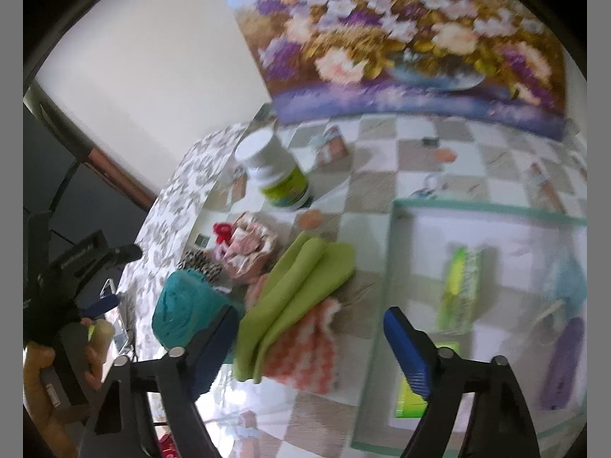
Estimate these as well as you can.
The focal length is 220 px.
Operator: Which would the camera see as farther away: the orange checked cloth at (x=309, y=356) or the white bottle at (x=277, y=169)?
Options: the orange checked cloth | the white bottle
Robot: the white bottle
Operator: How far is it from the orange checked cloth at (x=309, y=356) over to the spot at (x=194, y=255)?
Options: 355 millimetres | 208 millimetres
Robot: 208 millimetres
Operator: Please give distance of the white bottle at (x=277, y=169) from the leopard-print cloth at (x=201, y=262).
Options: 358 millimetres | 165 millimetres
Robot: 165 millimetres
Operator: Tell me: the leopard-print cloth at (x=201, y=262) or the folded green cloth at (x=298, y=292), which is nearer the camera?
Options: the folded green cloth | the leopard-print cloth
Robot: the folded green cloth
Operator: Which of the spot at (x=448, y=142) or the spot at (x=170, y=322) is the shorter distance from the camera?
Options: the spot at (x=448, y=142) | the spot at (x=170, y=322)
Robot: the spot at (x=170, y=322)
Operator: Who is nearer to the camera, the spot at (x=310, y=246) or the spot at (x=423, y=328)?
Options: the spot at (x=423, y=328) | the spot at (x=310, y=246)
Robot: the spot at (x=423, y=328)
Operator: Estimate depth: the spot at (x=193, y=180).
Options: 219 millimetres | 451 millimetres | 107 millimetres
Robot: 451 millimetres
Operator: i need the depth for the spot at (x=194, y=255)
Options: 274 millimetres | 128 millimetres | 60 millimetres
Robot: 274 millimetres
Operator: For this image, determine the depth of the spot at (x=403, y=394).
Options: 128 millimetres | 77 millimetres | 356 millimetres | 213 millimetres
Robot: 128 millimetres
